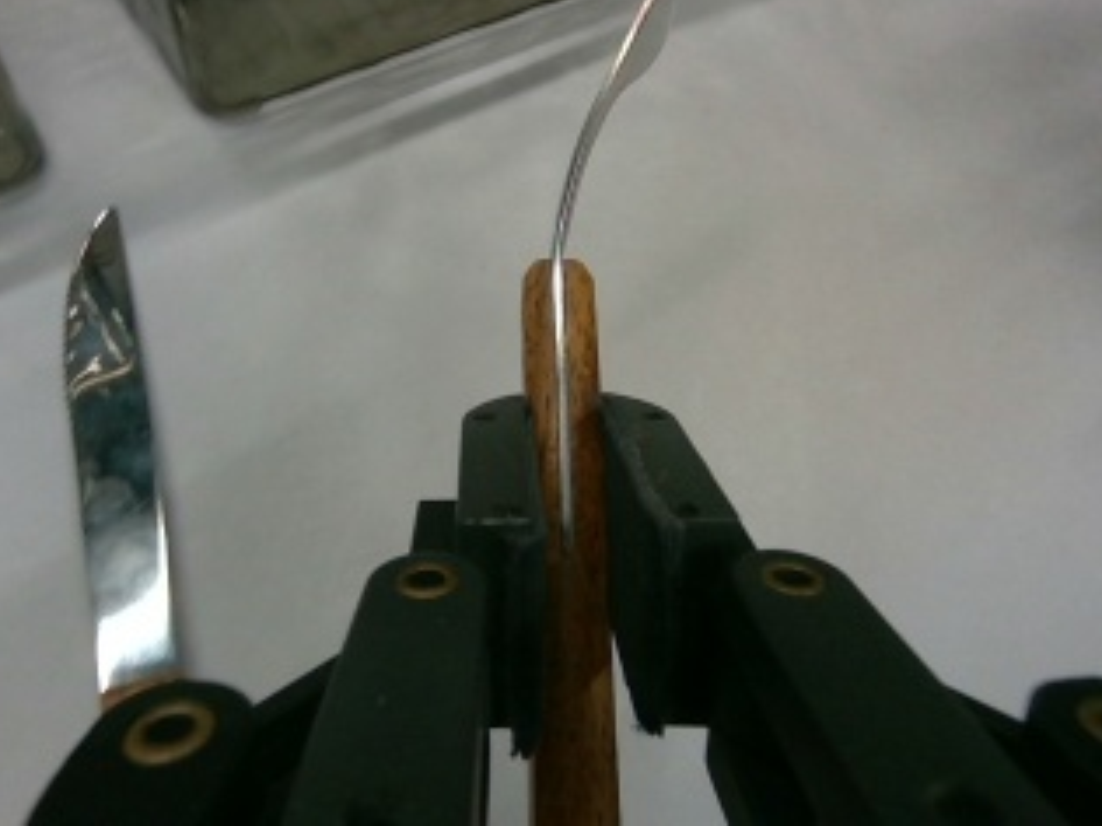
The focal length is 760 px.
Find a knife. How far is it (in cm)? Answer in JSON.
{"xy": [117, 495], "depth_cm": 14.8}
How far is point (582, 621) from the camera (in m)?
0.082
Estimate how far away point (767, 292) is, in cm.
20.2
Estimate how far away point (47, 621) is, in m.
0.139
